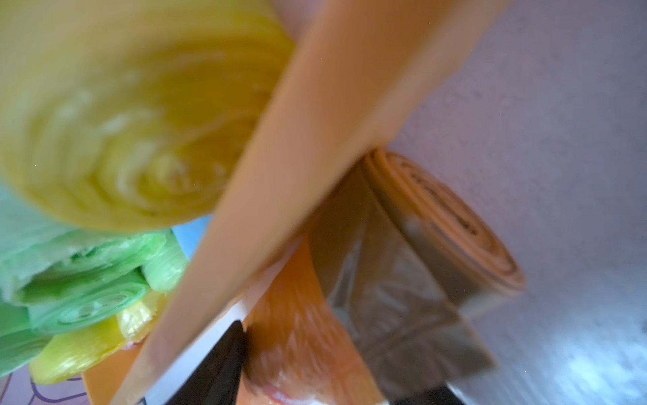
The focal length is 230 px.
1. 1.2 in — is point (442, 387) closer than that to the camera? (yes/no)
no
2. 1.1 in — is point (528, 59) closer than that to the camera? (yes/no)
no
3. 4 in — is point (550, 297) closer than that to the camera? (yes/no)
yes
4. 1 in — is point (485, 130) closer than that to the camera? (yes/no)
no
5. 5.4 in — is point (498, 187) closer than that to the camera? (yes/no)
yes
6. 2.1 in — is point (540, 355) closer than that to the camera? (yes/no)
no
